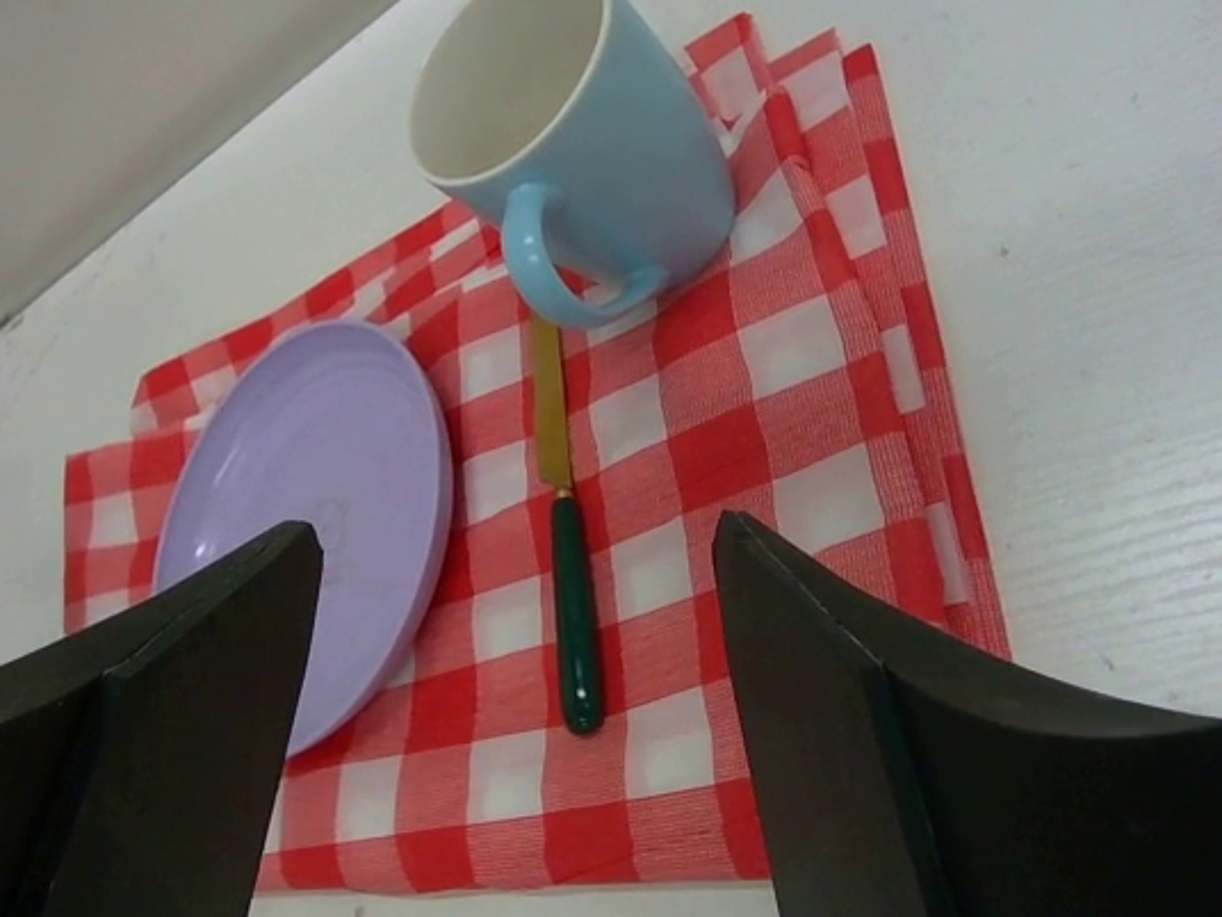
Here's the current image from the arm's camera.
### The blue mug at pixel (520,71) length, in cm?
around 11.6 centimetres

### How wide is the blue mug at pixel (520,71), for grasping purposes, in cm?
around 7.6 centimetres

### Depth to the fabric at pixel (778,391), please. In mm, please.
around 285 millimetres

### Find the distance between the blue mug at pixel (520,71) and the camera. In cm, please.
around 30.3 centimetres

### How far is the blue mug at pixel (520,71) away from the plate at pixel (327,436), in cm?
around 20.1 centimetres

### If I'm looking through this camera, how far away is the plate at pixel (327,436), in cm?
around 42.9 centimetres

